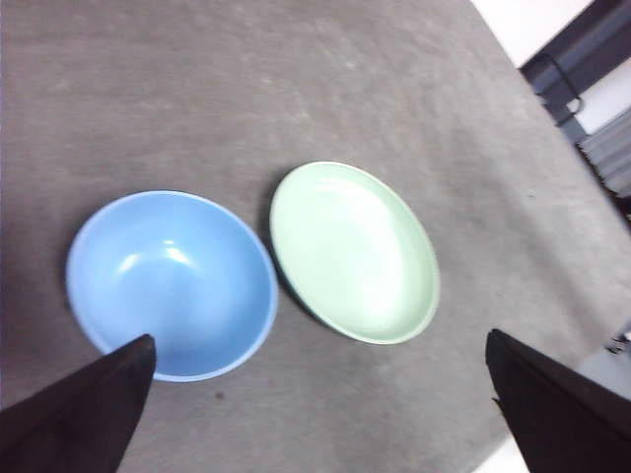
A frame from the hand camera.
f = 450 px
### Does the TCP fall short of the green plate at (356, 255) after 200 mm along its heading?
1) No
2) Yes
2

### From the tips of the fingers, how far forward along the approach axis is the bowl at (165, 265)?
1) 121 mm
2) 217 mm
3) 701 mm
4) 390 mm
2

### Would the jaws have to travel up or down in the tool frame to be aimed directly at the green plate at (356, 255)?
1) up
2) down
2

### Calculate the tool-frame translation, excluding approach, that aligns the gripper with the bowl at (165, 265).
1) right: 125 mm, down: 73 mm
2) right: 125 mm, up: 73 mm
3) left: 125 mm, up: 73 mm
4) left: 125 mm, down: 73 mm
4

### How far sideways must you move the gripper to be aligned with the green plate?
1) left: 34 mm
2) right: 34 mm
2

